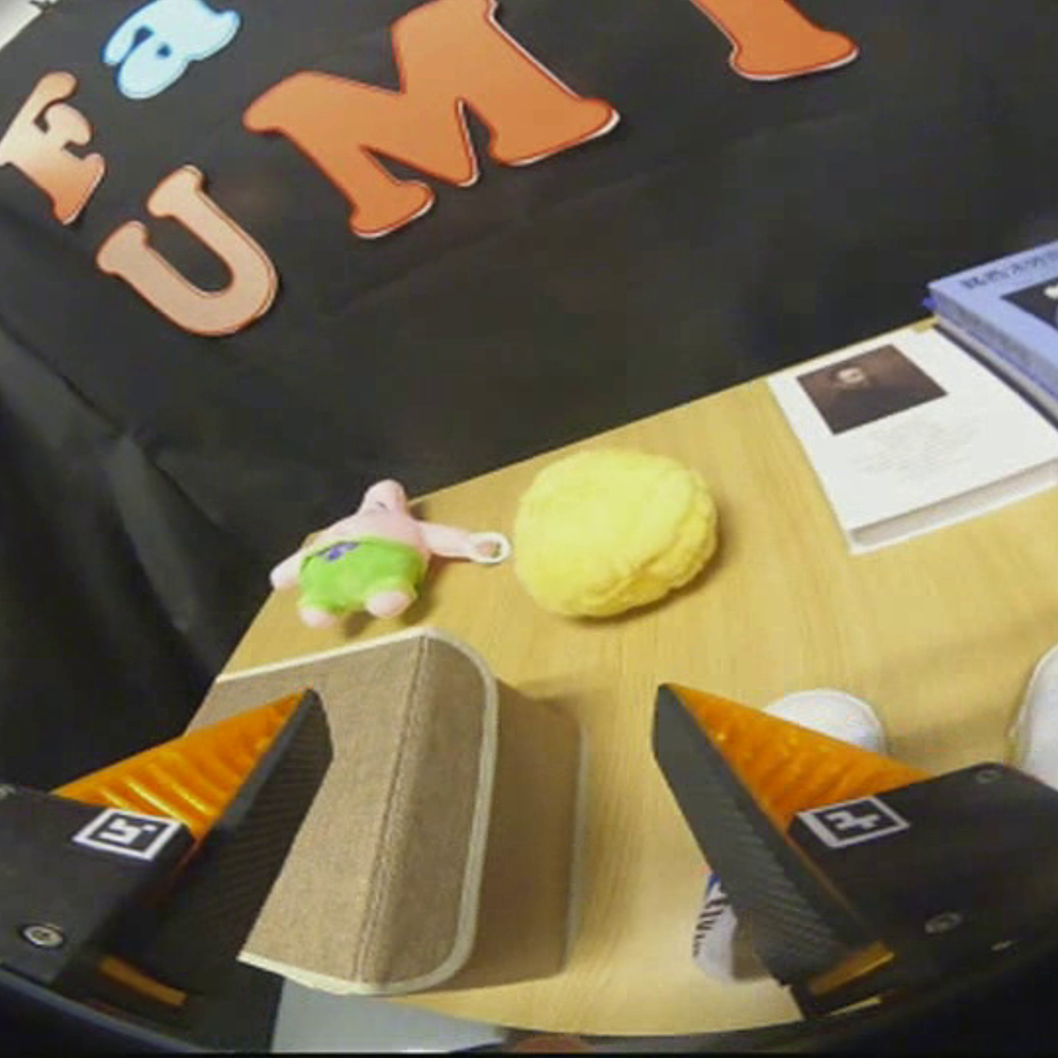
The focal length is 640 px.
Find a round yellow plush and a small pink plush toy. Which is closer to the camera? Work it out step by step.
Round yellow plush: at (614, 520), depth ≈ 43.8 cm
Small pink plush toy: at (361, 559), depth ≈ 61.5 cm
Compare the depths: 43.8 < 61.5
Answer: round yellow plush
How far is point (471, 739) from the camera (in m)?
0.296
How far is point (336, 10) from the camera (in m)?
0.557
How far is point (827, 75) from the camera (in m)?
0.502
